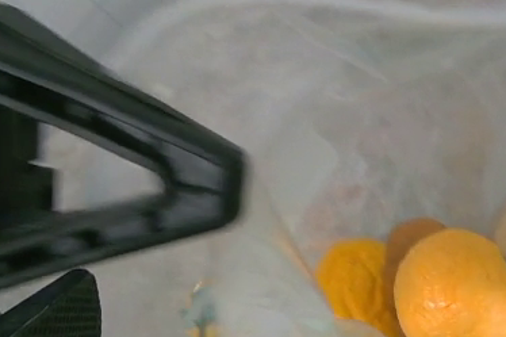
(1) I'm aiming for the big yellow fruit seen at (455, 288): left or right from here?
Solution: right
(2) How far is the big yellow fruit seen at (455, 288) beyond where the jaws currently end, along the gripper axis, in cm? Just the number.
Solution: 11.4
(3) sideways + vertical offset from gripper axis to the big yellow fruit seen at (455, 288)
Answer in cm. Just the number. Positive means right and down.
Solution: 7.1, 11.3
